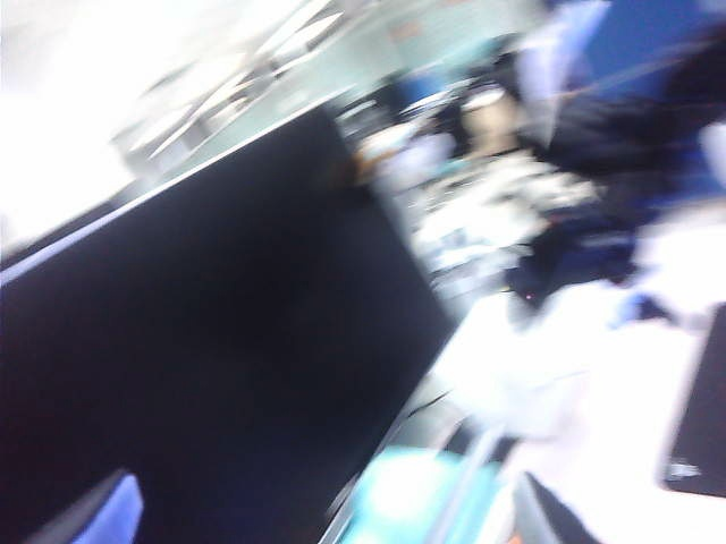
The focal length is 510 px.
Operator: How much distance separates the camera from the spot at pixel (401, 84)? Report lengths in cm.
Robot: 375.9 cm or so.
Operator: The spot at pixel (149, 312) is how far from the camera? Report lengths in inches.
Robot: The spot at pixel (149, 312) sits about 15.1 in away.
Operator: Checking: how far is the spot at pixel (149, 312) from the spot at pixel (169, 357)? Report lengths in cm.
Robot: approx 3.7 cm
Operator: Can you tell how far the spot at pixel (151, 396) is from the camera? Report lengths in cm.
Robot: Looks like 37.5 cm.
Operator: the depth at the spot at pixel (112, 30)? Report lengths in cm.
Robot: Estimated at 332.2 cm.
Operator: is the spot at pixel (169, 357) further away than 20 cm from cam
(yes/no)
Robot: Yes
